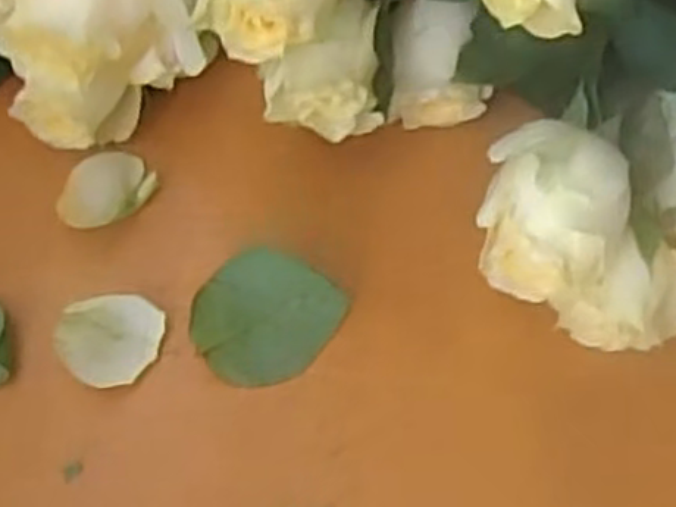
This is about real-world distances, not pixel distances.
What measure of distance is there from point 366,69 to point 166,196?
3.52 inches

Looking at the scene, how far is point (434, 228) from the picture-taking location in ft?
1.23

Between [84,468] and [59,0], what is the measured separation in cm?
15.0

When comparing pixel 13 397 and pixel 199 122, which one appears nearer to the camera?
pixel 13 397

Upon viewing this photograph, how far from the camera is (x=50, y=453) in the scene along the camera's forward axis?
13.29 inches

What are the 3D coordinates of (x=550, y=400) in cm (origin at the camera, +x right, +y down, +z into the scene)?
(7.1, 4.9, 34.6)

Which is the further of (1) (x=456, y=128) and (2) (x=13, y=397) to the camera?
(1) (x=456, y=128)

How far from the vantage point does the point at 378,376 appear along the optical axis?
350 mm

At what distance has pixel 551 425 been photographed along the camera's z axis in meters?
0.34

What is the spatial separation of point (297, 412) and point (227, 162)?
0.10m

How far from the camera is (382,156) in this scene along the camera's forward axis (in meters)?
0.39

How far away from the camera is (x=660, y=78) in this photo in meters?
0.36

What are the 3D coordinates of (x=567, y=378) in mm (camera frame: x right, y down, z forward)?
(77, 42, 349)

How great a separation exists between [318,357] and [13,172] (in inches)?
5.16

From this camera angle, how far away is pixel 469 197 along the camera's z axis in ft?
1.25

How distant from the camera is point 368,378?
0.35m

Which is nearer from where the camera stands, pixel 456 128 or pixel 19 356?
pixel 19 356

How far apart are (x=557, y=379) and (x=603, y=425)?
21 millimetres

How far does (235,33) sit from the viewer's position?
1.005ft

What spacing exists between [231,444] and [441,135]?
0.455ft

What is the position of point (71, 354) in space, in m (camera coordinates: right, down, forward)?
(-0.089, 0.034, 0.343)
